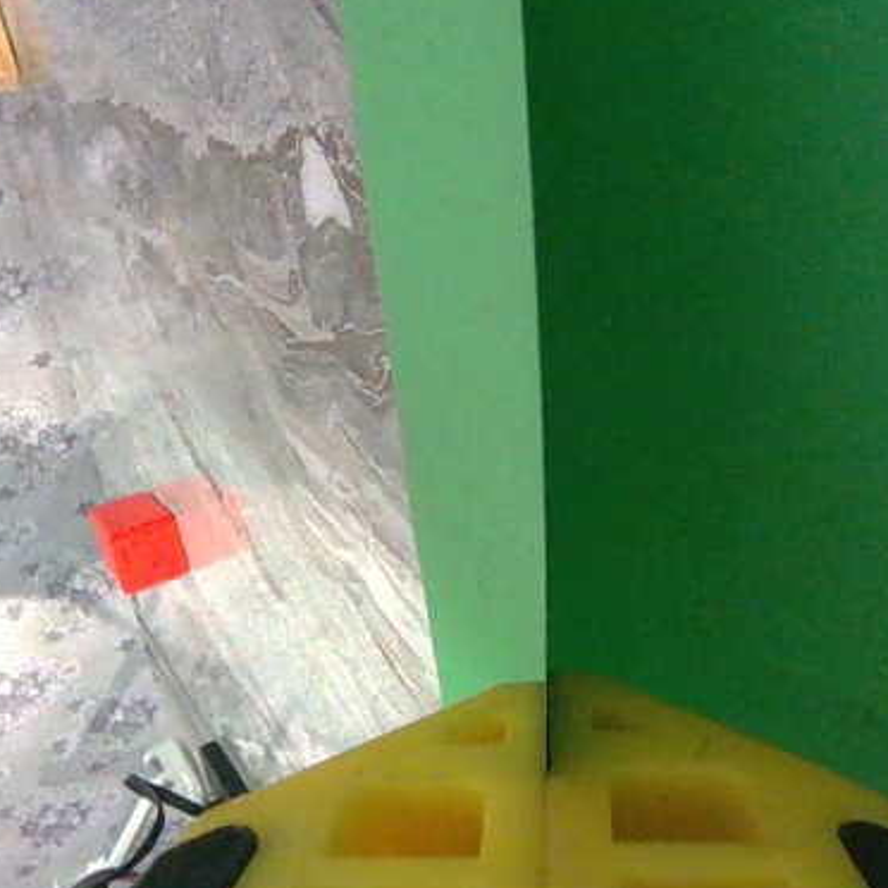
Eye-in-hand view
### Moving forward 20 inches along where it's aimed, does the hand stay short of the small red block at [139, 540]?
no

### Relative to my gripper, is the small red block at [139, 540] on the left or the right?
left

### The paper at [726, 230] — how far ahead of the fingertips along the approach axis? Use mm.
11 millimetres

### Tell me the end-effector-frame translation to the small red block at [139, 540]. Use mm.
182 millimetres to the left; 179 millimetres down; 283 millimetres forward

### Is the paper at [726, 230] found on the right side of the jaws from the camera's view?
yes

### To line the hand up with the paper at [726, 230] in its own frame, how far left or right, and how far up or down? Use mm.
16 millimetres to the right; 48 millimetres up

